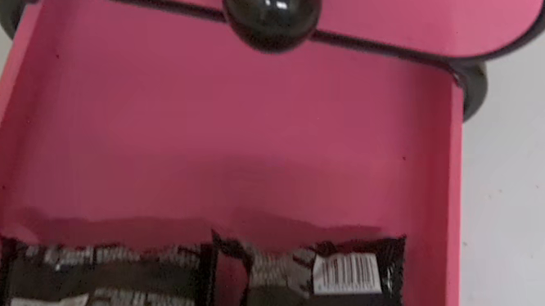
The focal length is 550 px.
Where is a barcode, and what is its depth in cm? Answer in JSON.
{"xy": [346, 273], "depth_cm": 21.2}
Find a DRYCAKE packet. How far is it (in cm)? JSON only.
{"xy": [101, 304], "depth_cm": 17.7}
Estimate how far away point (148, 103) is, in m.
0.238
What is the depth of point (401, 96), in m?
0.261
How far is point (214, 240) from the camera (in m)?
0.205
